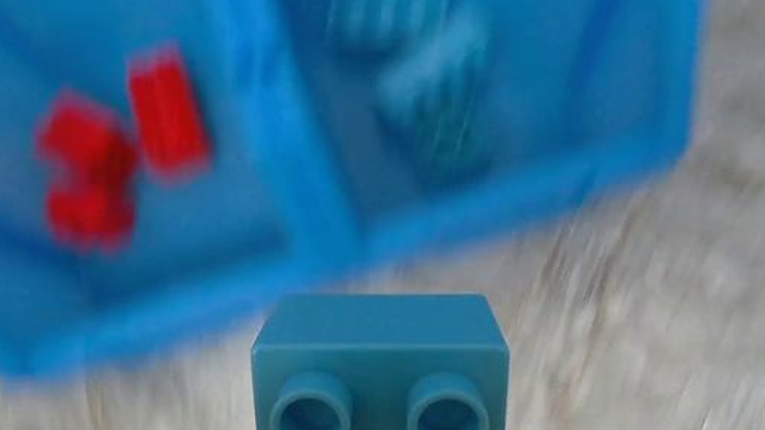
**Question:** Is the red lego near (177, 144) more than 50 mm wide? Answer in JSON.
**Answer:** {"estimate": false}

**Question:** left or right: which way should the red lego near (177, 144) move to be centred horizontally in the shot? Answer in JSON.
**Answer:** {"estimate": "right"}

